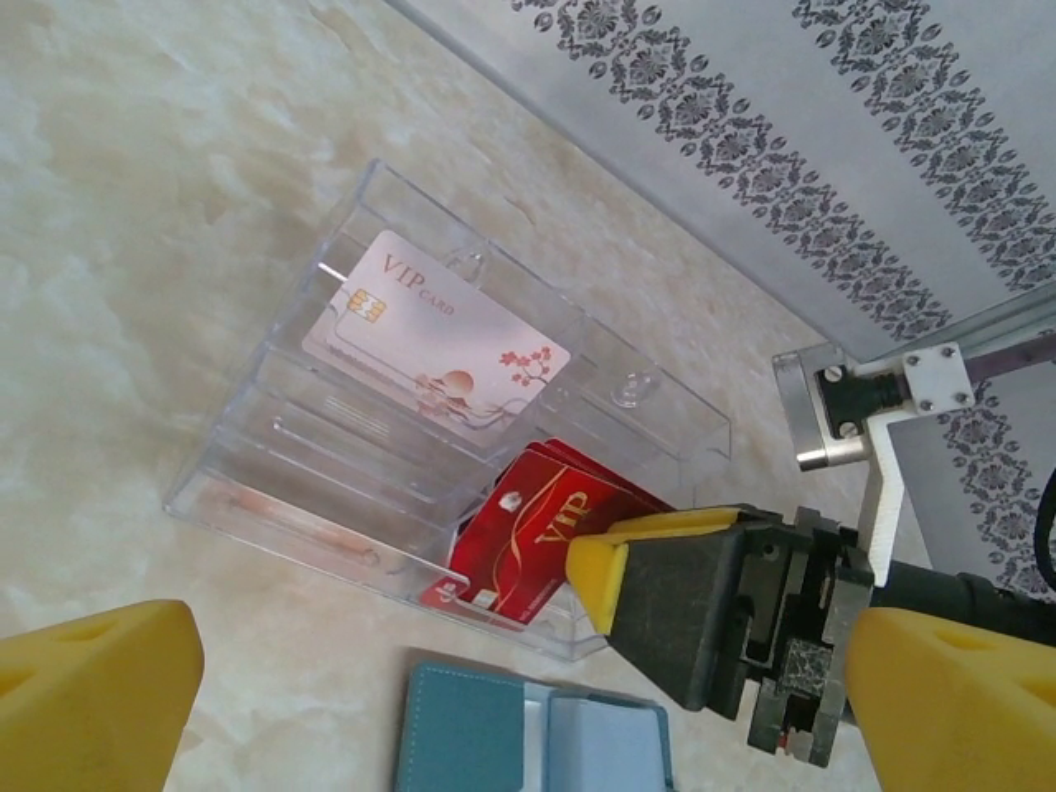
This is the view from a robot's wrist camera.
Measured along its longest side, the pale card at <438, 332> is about 8.4 cm.
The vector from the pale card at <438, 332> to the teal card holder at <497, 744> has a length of 16.7 cm.
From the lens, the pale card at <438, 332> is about 23.3 cm away.
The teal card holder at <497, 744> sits 26.0 cm from the camera.
